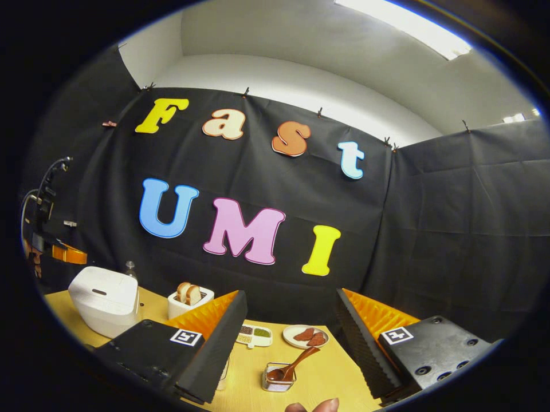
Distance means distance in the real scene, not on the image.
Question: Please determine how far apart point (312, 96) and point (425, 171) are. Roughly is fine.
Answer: 104 cm

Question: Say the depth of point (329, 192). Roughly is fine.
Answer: 100 cm

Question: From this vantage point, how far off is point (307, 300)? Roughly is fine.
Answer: 87 cm

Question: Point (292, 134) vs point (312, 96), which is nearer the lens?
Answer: Point (292, 134)

